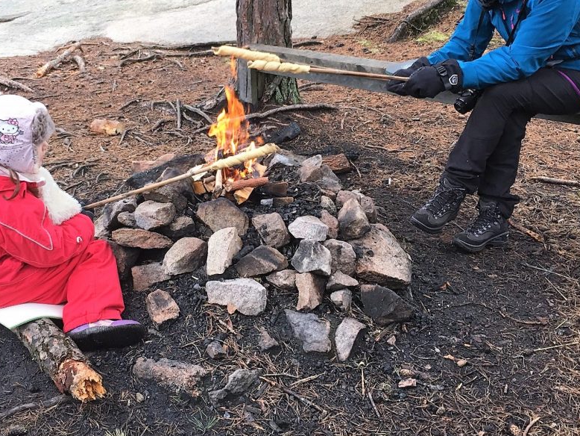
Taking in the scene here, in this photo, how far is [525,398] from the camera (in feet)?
8.38

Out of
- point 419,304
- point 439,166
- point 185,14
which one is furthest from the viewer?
point 185,14

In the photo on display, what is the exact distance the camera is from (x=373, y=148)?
4713 millimetres

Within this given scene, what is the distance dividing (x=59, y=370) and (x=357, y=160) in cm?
268

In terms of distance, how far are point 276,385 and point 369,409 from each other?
1.28 feet

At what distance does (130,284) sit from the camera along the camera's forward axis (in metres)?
3.14

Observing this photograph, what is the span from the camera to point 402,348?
275 centimetres

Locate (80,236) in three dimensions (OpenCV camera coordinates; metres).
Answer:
(-1.08, 0.09, 3.00)

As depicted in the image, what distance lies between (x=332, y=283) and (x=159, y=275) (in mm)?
904

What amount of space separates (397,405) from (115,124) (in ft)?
13.1

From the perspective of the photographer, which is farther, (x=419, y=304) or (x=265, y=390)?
(x=419, y=304)

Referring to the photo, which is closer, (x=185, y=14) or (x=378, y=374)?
(x=378, y=374)

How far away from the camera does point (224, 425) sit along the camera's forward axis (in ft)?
7.91

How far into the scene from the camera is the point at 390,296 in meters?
2.83

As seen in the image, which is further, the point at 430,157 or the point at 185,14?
the point at 185,14

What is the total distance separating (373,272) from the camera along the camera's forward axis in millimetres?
2949

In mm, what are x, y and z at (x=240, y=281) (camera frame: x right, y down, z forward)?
(-244, 309, 2905)

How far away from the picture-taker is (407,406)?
2492 millimetres

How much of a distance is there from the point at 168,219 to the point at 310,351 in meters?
1.09

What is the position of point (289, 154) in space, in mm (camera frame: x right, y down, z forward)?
(-5, -422, 3960)

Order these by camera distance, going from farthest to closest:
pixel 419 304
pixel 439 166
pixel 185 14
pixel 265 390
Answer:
pixel 185 14 > pixel 439 166 > pixel 419 304 > pixel 265 390

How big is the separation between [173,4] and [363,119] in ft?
19.4

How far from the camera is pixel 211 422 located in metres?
2.41
